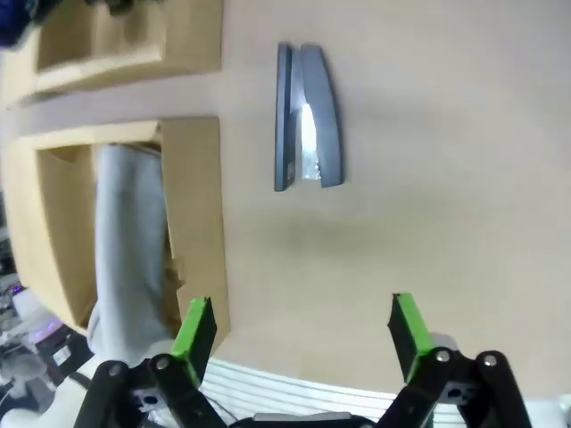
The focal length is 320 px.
Q1. What's the camera depth reading for pixel (548, 259) (cm)?
A1. About 23.2 cm from the camera.

Q2. Judging from the image, how far is pixel (359, 303) from pixel (55, 352) (cm)?
A2. Looks like 192.5 cm.

Q3. Distance of pixel (244, 209) from the lens (cm)?
A3. It's roughly 30.7 cm from the lens.

Q4. Along the viewing direction, how far away is pixel (394, 291) (cm)?
A4. I'd estimate 28.6 cm.

Q5. What's the range from the camera to pixel (375, 176) (cm)?
A5. 26.2 cm, roughly.

Q6. Which is the more faraway one, pixel (55, 352) or pixel (117, 23)?
A6. Pixel (55, 352) sits farther back.

Q7. Tell me how far into the scene pixel (359, 303) sits, measured from the camera. Measure in cm.
A7. About 30.0 cm from the camera.

